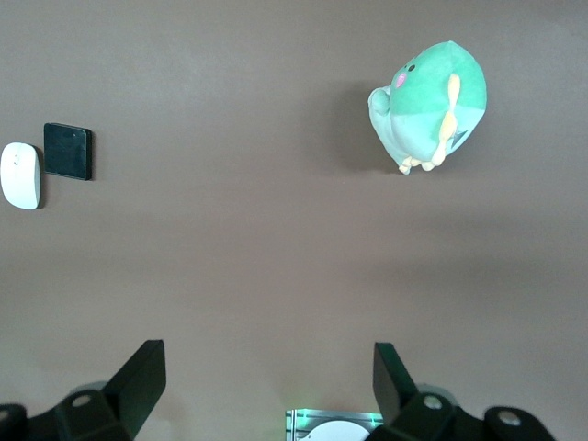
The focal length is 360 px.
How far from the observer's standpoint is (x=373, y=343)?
0.645m

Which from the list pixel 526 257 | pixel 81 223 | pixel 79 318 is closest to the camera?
pixel 526 257

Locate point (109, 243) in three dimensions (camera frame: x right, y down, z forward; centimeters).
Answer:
(-33.4, 3.9, 63.2)

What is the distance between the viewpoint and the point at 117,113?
57.4 centimetres

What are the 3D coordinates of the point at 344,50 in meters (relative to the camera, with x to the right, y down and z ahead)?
(0.071, -0.257, 0.529)

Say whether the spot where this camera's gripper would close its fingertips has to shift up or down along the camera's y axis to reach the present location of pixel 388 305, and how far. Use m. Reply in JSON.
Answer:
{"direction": "down", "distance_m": 0.088}

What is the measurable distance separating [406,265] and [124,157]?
50.9 cm

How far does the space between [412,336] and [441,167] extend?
303mm

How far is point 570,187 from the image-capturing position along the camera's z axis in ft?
1.823

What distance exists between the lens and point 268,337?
0.657m

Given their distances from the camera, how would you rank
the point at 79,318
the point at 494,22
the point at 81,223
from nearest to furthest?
1. the point at 494,22
2. the point at 81,223
3. the point at 79,318

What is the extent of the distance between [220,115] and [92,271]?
37.4 cm

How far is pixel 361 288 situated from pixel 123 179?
449 mm

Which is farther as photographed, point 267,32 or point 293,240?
point 293,240

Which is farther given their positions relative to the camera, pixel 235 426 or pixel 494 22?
pixel 235 426

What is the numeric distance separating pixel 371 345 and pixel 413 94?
1.477 feet

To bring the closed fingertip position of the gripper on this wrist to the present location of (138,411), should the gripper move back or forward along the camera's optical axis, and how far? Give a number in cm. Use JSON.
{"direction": "back", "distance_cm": 4.0}

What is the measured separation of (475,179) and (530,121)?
0.376ft

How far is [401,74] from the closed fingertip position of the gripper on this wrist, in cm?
35.3

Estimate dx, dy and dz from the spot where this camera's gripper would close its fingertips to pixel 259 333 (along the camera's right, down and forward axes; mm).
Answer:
(-57, 146, 492)

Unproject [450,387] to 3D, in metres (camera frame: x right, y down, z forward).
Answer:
(0.288, 0.308, 0.657)

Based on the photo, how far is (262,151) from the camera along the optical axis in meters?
0.574

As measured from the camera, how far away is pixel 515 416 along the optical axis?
0.095 m

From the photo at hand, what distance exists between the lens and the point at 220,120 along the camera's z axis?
56.6 centimetres

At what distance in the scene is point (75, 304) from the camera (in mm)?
669

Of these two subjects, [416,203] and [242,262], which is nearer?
[416,203]

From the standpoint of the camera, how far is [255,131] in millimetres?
567
